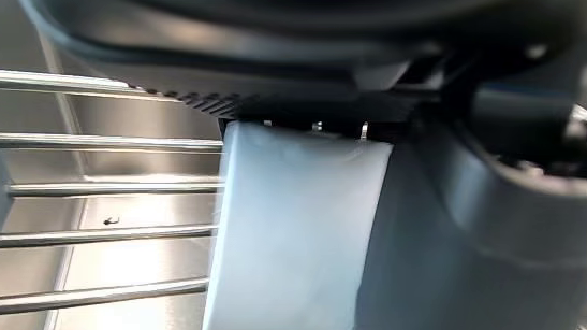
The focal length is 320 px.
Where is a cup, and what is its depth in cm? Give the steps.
Pixel: (294, 232)
Edge pixels: (215, 231), (365, 254)
Size in pixels = √((365 - 215)² + (254 - 231)²) = 152 px
Real size ≈ 3.6 cm
Distance from the camera = focal length × real size / size in pixels = 320 × 3.6 / 152 = 7.6 cm
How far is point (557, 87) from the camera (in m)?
0.047
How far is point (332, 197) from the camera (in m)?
0.072
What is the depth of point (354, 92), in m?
0.055
